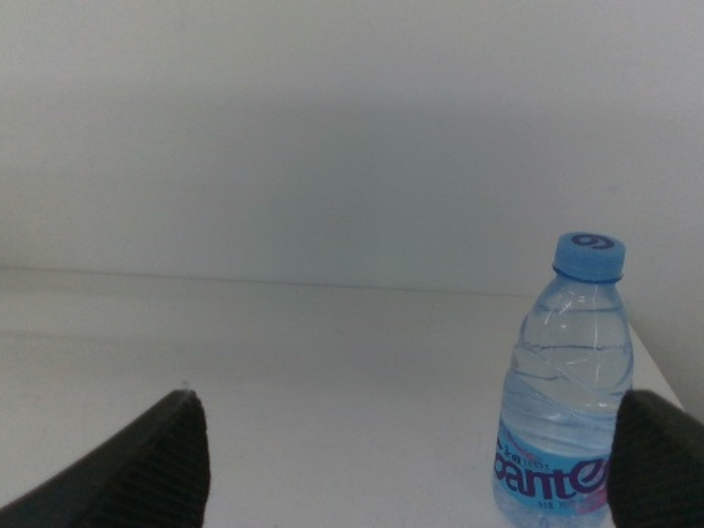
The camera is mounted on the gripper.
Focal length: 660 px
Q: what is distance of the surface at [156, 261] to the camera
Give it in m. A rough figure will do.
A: 0.66
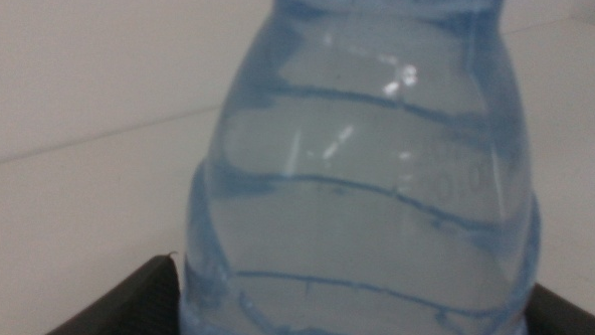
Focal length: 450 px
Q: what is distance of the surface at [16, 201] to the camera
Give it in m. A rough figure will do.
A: 0.25
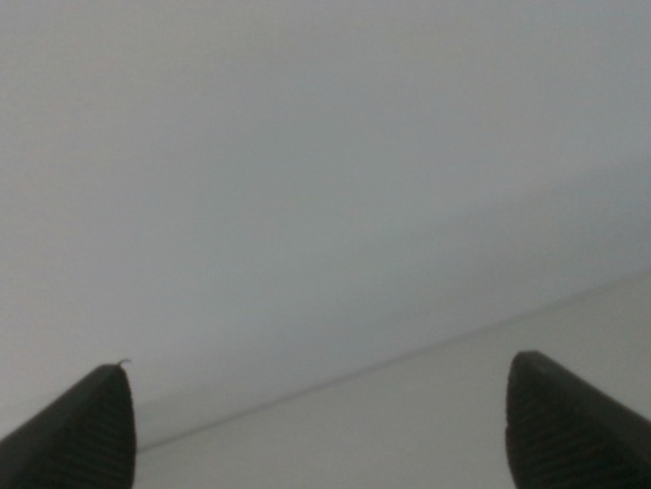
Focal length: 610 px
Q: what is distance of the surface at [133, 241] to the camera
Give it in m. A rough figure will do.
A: 0.53
